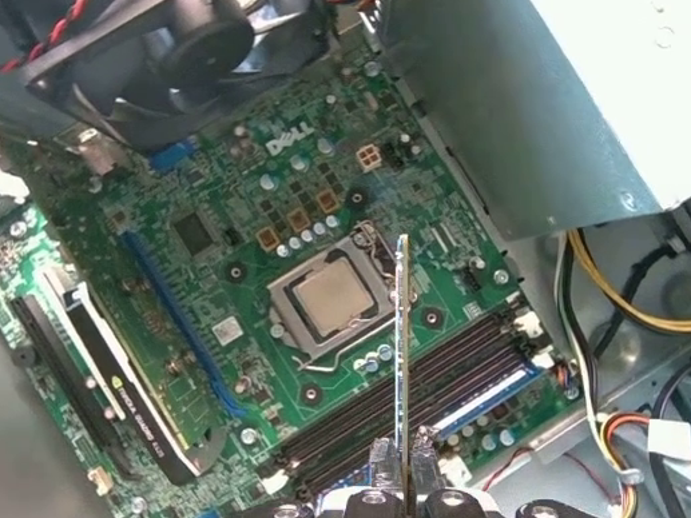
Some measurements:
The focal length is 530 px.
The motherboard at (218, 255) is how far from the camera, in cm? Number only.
28.1
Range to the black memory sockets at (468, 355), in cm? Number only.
27.2
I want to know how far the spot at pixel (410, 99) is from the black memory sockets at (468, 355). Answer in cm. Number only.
14.2
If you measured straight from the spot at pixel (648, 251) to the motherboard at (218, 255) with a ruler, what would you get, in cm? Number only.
23.8
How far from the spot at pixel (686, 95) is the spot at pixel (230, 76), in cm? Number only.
16.5
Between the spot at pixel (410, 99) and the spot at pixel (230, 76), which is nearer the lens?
spot at pixel (230, 76)
